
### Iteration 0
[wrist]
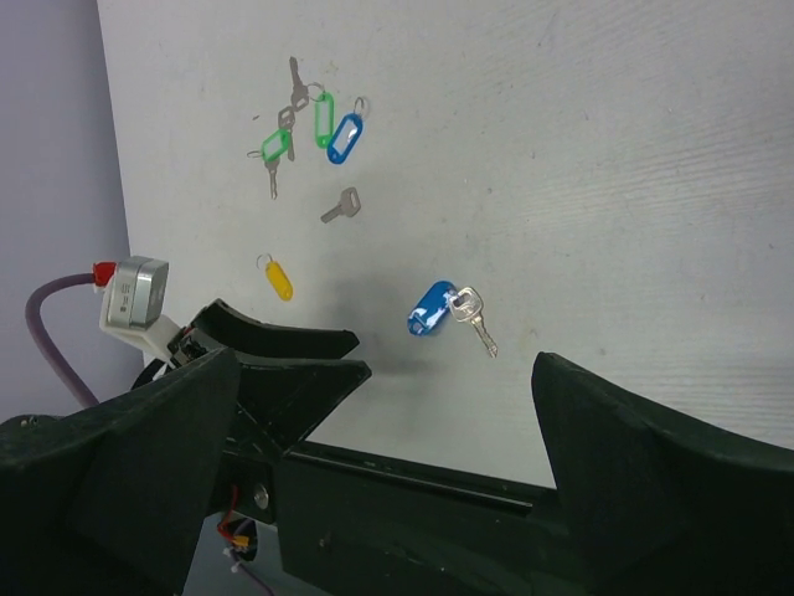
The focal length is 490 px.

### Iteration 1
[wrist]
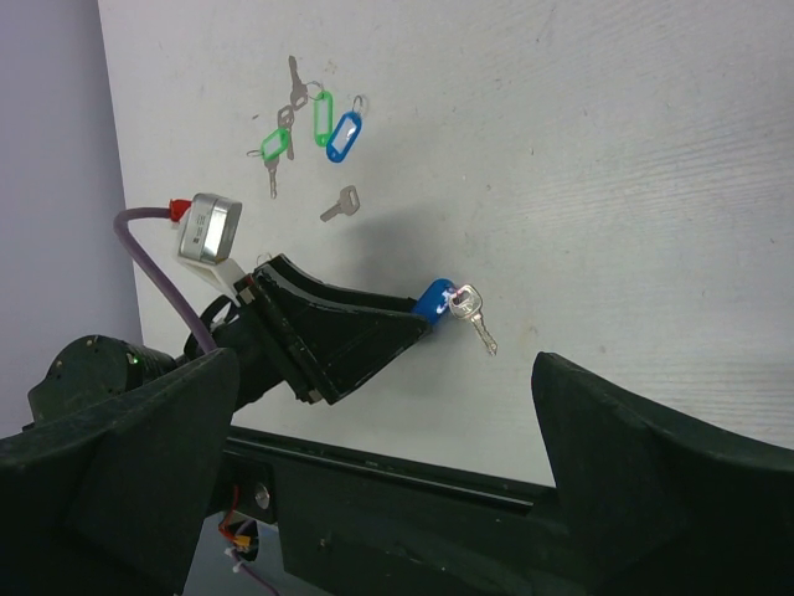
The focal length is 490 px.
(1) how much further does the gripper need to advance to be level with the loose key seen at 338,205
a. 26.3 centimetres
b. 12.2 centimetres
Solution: a
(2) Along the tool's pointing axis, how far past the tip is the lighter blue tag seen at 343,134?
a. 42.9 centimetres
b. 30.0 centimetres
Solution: b
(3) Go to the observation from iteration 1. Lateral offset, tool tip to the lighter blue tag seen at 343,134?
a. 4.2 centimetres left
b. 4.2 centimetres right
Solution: a
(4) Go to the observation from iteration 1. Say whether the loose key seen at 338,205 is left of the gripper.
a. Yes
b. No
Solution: a
